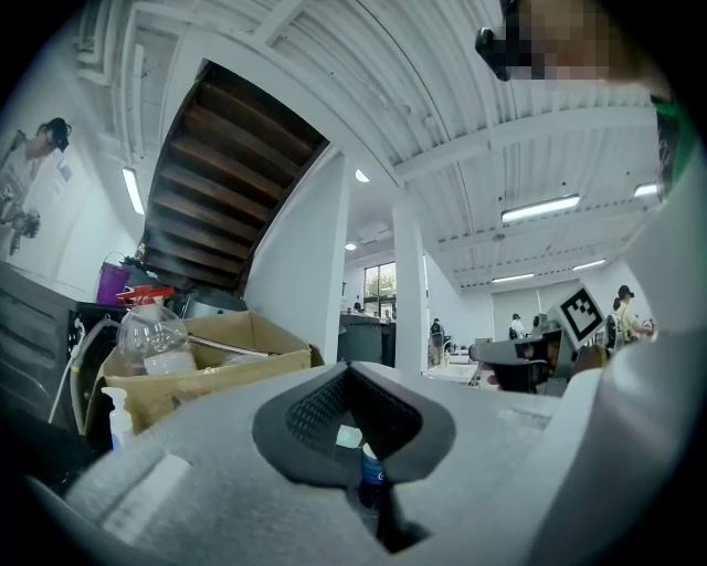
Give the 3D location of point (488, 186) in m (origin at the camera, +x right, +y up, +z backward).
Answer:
(1.769, 1.212, -1.621)

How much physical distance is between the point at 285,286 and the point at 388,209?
413.2cm

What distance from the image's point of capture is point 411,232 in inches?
64.99

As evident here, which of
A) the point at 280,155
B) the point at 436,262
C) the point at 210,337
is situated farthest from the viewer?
the point at 436,262

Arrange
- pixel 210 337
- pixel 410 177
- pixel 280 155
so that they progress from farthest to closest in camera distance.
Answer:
pixel 410 177 > pixel 280 155 > pixel 210 337

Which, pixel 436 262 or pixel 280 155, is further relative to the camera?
pixel 436 262

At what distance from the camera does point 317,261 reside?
42.36 inches

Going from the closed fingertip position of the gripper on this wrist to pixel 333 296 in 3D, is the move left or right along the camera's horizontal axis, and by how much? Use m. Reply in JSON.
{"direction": "left", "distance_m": 0.111}

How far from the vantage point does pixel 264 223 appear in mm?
1648

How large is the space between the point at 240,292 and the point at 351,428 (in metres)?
2.267

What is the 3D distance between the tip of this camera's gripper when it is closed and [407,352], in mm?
1468

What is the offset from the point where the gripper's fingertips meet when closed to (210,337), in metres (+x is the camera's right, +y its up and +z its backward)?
(-0.686, -0.224, -0.528)

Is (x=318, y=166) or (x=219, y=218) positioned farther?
(x=318, y=166)

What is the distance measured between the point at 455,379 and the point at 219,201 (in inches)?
111.66

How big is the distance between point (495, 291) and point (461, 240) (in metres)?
3.331

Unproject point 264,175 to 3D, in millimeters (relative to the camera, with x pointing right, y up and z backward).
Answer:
(-848, 1026, -1365)

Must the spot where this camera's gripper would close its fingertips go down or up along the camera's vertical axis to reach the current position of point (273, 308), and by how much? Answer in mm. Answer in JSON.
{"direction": "down", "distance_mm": 196}

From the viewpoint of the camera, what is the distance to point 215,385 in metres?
0.287

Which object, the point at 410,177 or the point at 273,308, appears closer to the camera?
the point at 273,308

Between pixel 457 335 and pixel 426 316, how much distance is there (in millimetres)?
4721

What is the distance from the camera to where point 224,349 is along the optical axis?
0.511m

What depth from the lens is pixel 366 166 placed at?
139.7 cm

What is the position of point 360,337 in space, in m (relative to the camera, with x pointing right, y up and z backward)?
(0.064, -0.405, -1.134)

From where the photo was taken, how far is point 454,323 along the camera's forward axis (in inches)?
199.54

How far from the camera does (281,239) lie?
1.667 meters

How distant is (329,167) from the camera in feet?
4.621

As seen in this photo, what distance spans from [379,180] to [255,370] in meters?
1.802
